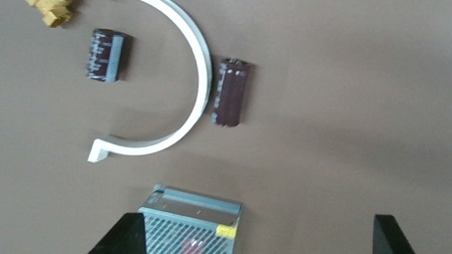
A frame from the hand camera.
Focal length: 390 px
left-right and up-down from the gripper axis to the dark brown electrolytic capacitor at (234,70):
left 3 centimetres, then up 6 centimetres
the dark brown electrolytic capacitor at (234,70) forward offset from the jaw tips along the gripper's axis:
20 centimetres
